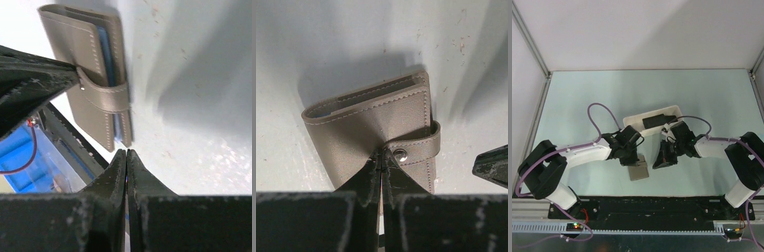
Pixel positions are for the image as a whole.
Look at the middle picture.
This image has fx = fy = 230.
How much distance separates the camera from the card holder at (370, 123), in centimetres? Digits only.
13.3
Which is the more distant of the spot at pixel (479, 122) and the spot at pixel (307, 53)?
spot at pixel (479, 122)
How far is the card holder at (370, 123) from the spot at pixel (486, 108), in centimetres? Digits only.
10.0
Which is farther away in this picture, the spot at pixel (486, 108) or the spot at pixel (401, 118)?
spot at pixel (486, 108)
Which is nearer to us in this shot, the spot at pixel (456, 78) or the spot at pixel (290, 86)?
spot at pixel (290, 86)
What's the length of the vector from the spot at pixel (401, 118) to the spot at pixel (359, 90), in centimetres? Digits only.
3.0
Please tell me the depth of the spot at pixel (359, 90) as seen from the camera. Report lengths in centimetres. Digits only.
13.5
